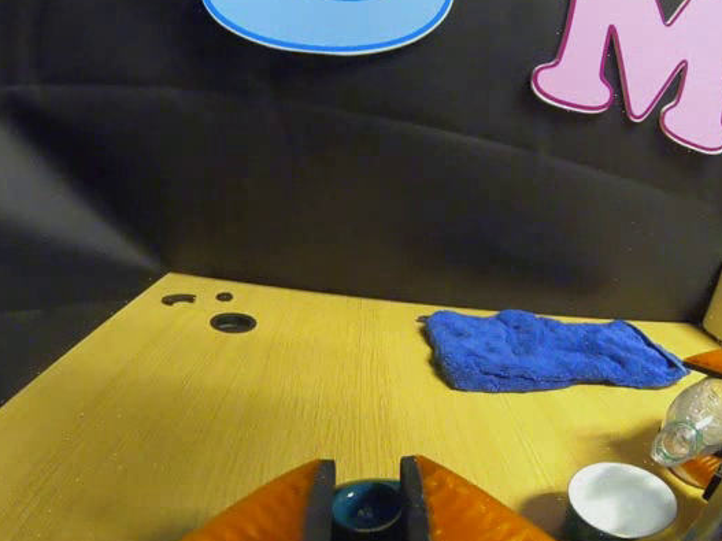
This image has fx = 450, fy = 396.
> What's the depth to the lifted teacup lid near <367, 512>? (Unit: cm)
11.4 centimeters.
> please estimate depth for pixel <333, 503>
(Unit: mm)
111 millimeters.
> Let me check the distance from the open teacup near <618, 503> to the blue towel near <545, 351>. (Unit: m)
0.287 meters.
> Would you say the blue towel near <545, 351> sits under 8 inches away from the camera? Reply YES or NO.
NO.
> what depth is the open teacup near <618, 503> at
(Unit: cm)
20.7 centimeters.
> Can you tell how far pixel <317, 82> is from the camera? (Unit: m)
0.442 meters.
